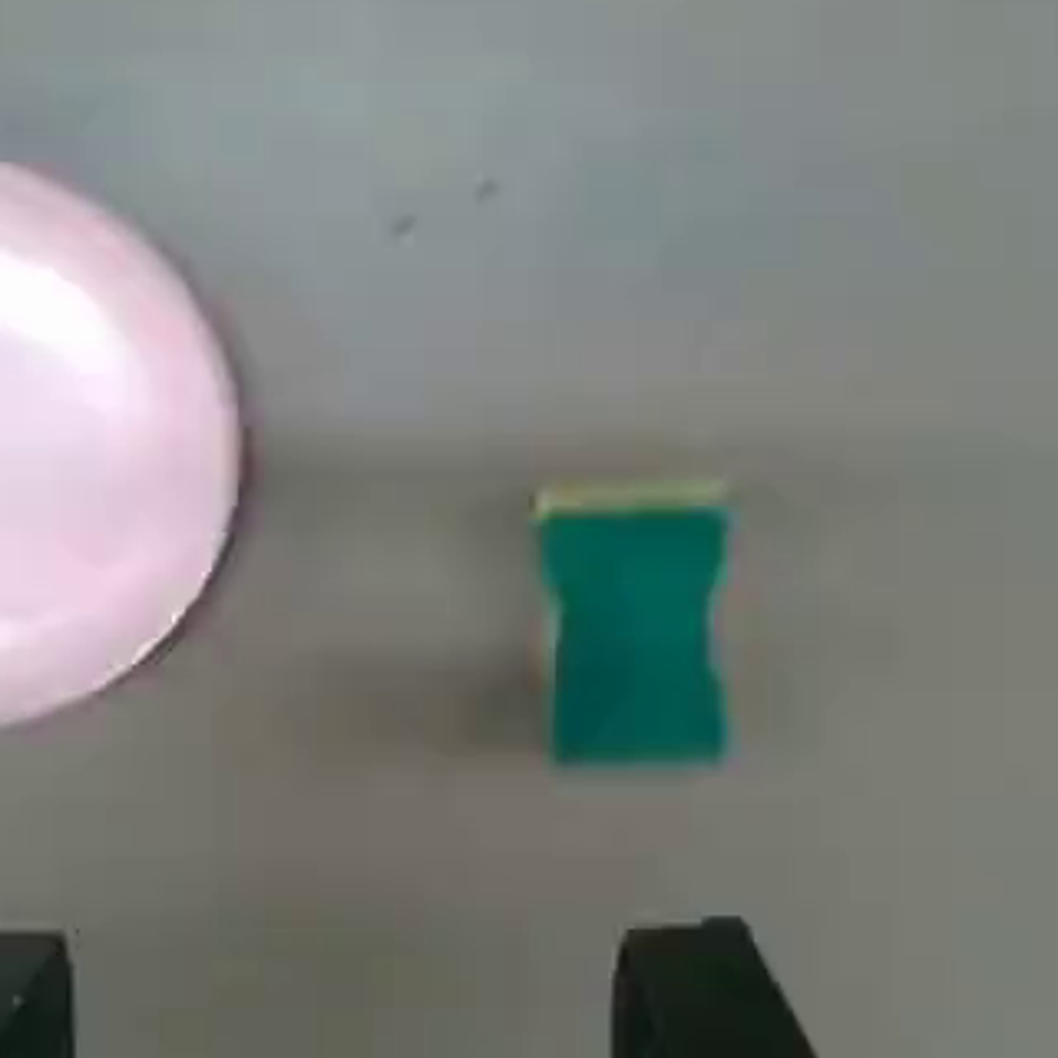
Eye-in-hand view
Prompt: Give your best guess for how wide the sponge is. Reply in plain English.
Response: It measures about 5.7 centimetres.

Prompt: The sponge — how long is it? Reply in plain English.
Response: 10.3 centimetres.

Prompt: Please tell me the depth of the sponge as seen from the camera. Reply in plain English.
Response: 46.4 centimetres.

